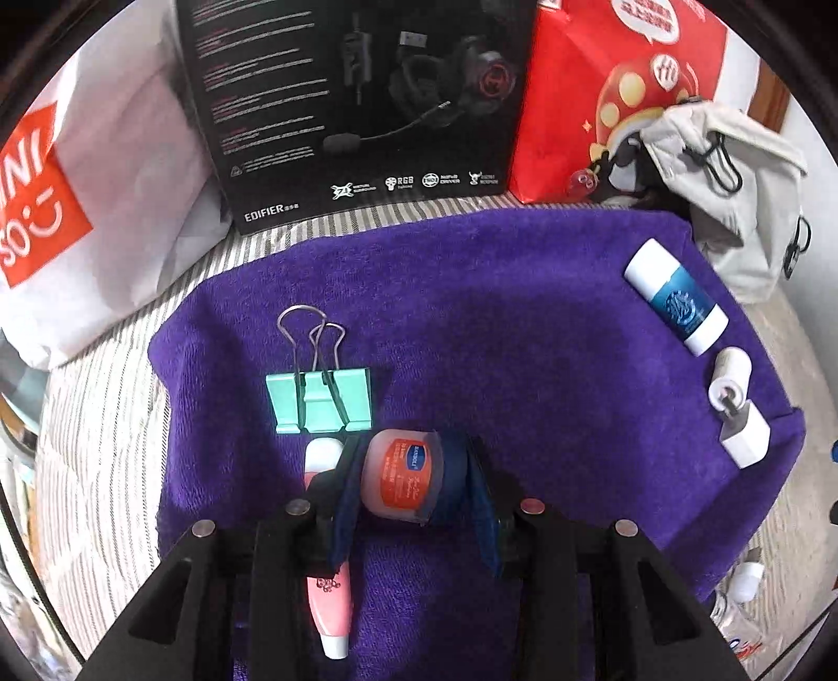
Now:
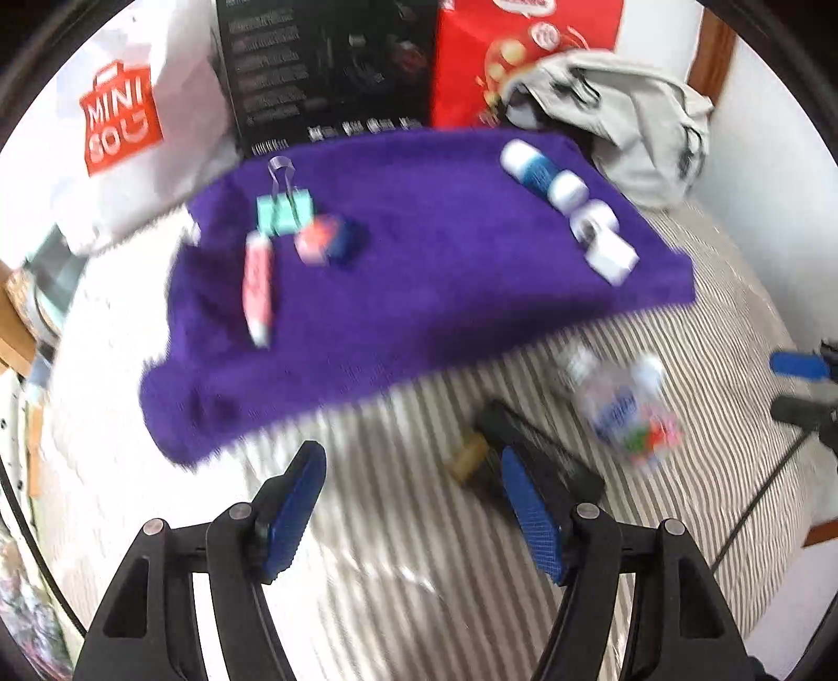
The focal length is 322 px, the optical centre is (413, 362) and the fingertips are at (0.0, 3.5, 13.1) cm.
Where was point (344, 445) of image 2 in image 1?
out of view
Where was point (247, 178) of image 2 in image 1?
[239, 303]
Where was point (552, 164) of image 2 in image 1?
[697, 288]
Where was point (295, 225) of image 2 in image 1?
[340, 421]
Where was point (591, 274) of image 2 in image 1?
[722, 462]
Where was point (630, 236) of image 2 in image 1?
[756, 388]
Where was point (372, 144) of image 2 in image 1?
[452, 237]
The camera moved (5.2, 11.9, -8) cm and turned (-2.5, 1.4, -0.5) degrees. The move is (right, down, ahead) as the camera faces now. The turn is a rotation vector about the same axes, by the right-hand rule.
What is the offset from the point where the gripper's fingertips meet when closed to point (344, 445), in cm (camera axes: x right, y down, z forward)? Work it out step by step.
In image 1: out of view, so can't triangulate
Depth ≈ 15.0 cm
Right of the camera ≈ -3.3 cm
Down from the camera ≈ 4.0 cm
Offset = (right, down, depth) − fingertips = (-3.3, 4.0, 15.0) − (0.0, 3.5, 13.1) = (-3.3, 0.5, 1.9) cm
Would the fingertips close on that exact spot? no
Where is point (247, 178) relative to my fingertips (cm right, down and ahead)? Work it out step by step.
In image 1: (239, 303)
Lens distortion: too large to triangulate
Depth ≈ 20.9 cm
Right of the camera ≈ -13.8 cm
Down from the camera ≈ -15.4 cm
Offset = (right, down, depth) − fingertips = (-13.8, -15.4, 20.9) − (0.0, 3.5, 13.1) = (-13.8, -18.9, 7.8) cm
Would the fingertips close on that exact spot? no
